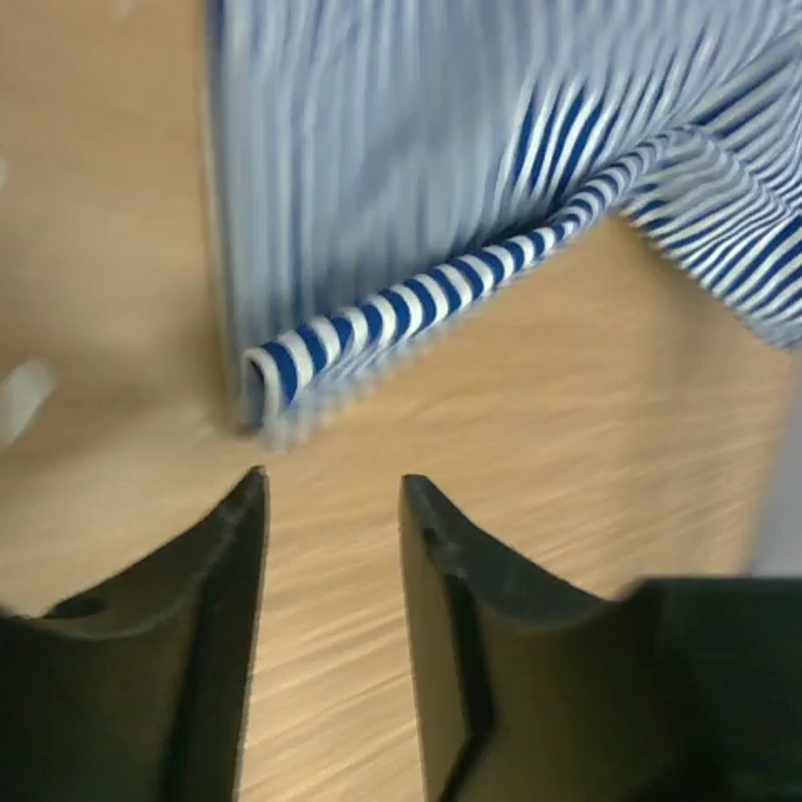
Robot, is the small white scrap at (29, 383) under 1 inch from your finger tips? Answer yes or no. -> no
